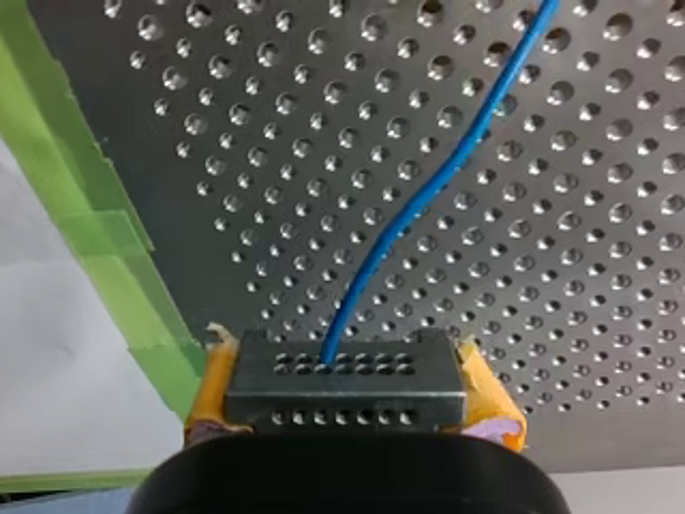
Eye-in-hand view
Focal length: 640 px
I'm checking: the spot at pixel <422, 210> further than 70 cm from the camera?
A: Yes
B: No
B
Looking at this photo, what's the depth of the spot at pixel <549, 163>?
A: 14.0 cm
B: 26.3 cm
B
Need depth of the spot at pixel <452, 129> from the camera.
A: 53.8 cm
B: 25.7 cm
C: 12.3 cm
D: 112.6 cm
B
Can you tell how far the spot at pixel <609, 467> is from the camera?
A: 20.0 cm
B: 79.6 cm
C: 10.1 cm
D: 39.9 cm
D
Find the distance between the spot at pixel <73, 328> and the camera.
A: 36.1 cm
B: 62.8 cm
A
Work out how far the spot at pixel <621, 448> is from the spot at pixel <452, 129>.
A: 24.1 cm
B: 45.3 cm
C: 12.8 cm
A
Depth of the spot at pixel <621, 448> from the viewer?
A: 38.4 cm
B: 13.3 cm
C: 7.9 cm
D: 22.6 cm
A
Tell me how far it is between the spot at pixel <422, 210> and the spot at pixel <73, 328>.
A: 34.3 cm
B: 21.0 cm
C: 12.9 cm
D: 7.9 cm
B
